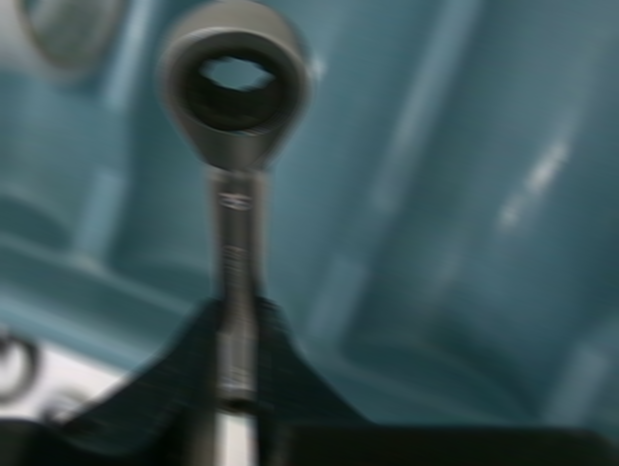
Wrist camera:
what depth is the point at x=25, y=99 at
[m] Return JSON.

{"answer_m": 0.316}

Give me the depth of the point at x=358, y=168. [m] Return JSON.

{"answer_m": 0.284}

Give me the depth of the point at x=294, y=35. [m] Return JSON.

{"answer_m": 0.090}

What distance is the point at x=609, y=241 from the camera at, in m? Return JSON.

{"answer_m": 0.290}

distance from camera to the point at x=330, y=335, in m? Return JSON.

{"answer_m": 0.286}

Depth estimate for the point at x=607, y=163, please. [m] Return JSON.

{"answer_m": 0.298}

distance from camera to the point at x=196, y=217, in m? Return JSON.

{"answer_m": 0.316}

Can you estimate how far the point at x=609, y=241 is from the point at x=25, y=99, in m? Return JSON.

{"answer_m": 0.307}

